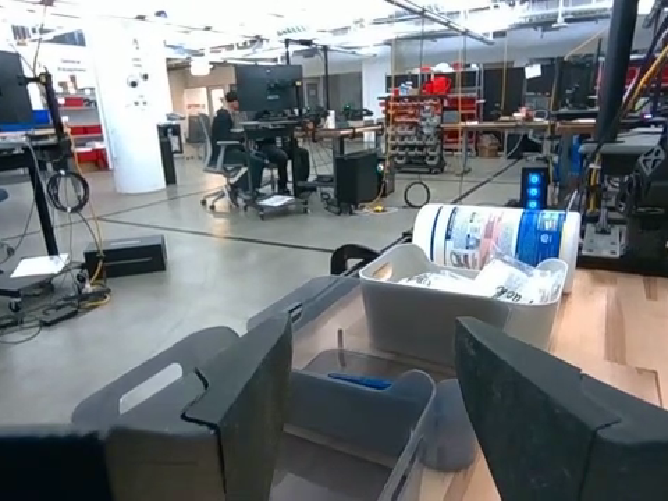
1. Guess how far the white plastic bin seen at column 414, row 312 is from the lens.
It's about 36.8 cm away.
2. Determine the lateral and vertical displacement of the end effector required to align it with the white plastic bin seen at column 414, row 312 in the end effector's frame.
You'd move 5.6 cm right and 11.4 cm down.
